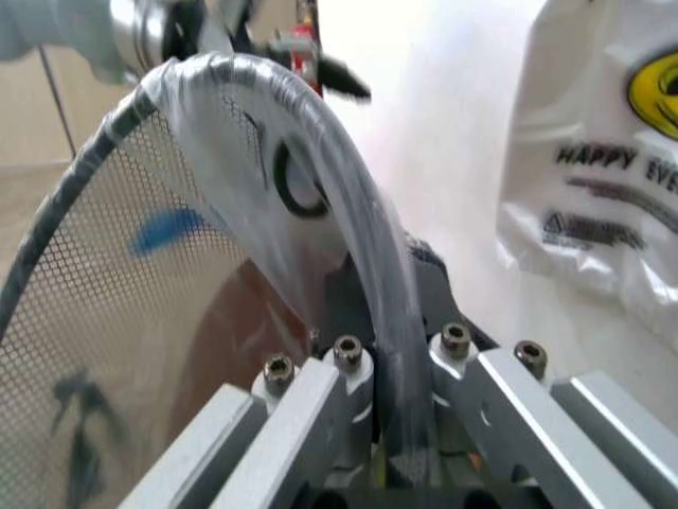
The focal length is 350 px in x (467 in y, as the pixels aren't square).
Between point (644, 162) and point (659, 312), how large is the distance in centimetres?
11.0

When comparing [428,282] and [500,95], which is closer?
[428,282]

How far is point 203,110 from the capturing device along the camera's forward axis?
140 mm

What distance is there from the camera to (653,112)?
1.053 ft

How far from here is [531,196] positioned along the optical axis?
0.415 metres

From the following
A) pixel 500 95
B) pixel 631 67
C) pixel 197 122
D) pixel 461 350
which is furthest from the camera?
pixel 500 95

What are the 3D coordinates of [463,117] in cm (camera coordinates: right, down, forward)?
(19.7, -16.3, 53.3)

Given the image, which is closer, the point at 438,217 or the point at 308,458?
the point at 308,458

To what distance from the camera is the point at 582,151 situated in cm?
37.6

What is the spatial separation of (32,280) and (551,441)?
228 mm

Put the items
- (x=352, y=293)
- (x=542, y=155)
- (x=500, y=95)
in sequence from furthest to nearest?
1. (x=500, y=95)
2. (x=542, y=155)
3. (x=352, y=293)

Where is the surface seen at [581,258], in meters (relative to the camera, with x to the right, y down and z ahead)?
(0.286, 0.002, 0.398)

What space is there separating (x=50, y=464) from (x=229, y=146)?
16.4cm

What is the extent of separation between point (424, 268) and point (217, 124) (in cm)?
9.3

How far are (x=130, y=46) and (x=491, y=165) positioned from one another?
469 mm

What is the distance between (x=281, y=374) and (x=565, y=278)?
44.1cm

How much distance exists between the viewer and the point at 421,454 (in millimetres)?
91

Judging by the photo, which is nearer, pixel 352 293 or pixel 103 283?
pixel 352 293

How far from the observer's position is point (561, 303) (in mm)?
444

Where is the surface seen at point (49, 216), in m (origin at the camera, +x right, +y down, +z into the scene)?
(-0.148, -0.015, 0.174)

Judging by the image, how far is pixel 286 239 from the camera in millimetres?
154

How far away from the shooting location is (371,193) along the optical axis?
0.103 metres

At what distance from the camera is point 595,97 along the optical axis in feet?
1.161
